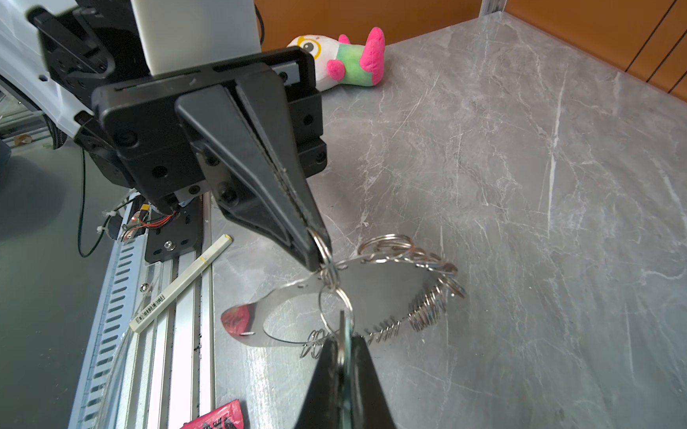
measured depth of the key at (x=345, y=335) (inches) ... 3.3
depth to point (x=545, y=118) (inches) ... 15.7
farther from camera (point (x=615, y=340) vs point (x=279, y=216)) ... point (x=615, y=340)
point (x=403, y=339) depth estimate (inches) ... 10.3
nearer to lens (point (x=241, y=263) / point (x=342, y=62)) ... point (x=241, y=263)
point (x=584, y=190) depth value (inches) ... 12.7
3D distance between the key at (x=345, y=335) and point (x=403, y=339) (inches) ... 8.0
